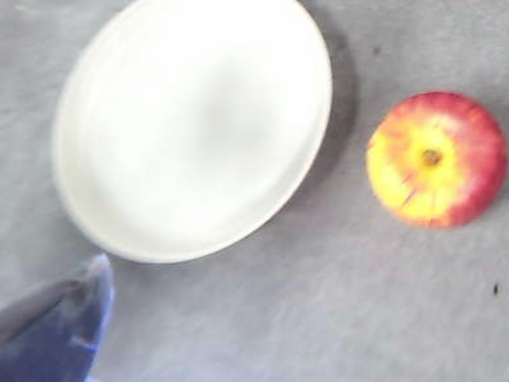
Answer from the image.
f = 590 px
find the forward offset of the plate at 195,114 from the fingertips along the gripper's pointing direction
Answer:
~28.1cm
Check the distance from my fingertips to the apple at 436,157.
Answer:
~16.7cm
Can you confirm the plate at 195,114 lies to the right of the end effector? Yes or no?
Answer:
No
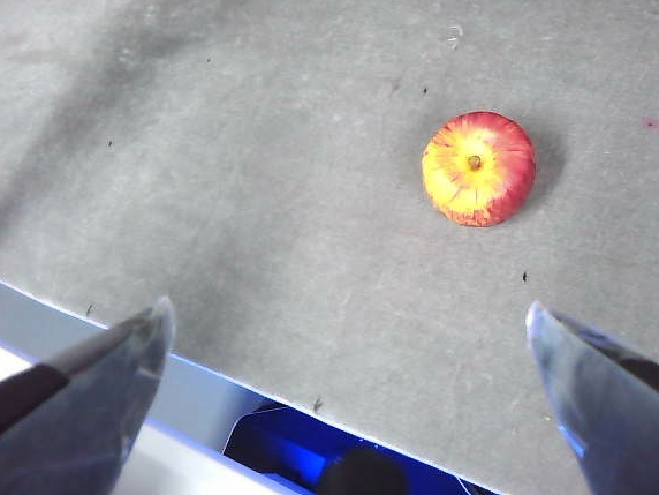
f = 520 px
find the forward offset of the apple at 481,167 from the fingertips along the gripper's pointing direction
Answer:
~18.7cm
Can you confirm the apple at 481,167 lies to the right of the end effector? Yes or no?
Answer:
Yes
